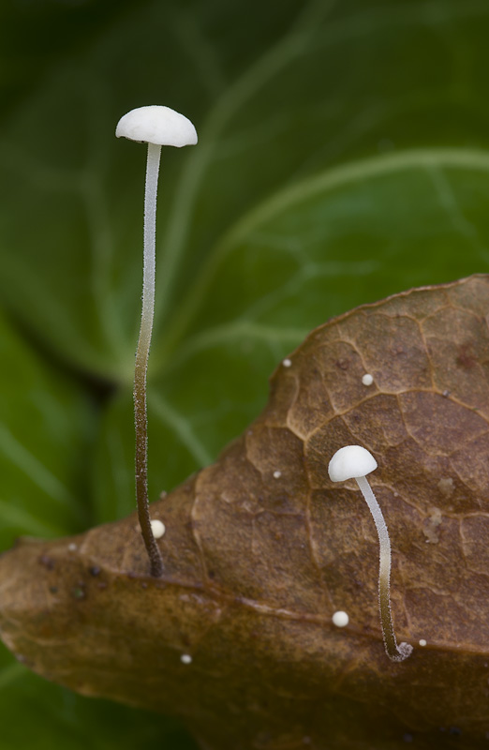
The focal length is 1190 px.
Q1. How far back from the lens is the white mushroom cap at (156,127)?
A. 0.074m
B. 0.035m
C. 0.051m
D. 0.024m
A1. A. 0.074m

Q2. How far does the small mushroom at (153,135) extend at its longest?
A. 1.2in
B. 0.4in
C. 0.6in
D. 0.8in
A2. A. 1.2in

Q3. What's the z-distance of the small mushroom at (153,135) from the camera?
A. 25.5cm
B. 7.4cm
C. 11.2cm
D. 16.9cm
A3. B. 7.4cm

